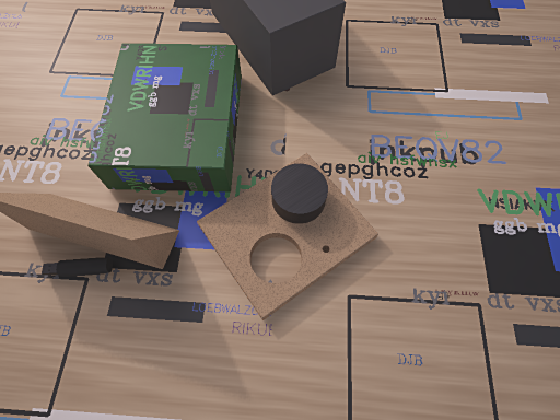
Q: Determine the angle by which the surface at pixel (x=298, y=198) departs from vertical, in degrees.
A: 90°
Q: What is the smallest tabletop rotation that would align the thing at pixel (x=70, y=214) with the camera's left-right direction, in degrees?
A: 17°
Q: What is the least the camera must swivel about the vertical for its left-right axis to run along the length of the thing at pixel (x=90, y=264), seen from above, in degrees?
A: 4°
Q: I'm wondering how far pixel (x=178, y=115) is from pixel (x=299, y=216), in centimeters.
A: 12.9 centimetres
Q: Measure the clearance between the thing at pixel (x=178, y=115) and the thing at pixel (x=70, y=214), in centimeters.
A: 1.8 centimetres
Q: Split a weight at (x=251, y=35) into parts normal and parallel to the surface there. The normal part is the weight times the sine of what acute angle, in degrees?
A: 0°
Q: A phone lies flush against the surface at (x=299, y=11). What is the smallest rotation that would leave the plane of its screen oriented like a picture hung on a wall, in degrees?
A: 90°
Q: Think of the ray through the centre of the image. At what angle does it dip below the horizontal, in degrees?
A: 65°
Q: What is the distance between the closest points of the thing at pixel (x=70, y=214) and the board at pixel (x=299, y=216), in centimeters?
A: 1.6 centimetres
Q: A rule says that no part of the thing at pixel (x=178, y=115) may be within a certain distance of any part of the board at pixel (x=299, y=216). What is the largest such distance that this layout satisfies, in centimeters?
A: 1.1 centimetres
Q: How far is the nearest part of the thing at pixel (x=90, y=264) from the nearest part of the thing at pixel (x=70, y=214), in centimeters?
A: 0.5 centimetres
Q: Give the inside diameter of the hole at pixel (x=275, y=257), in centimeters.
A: 4.0 centimetres
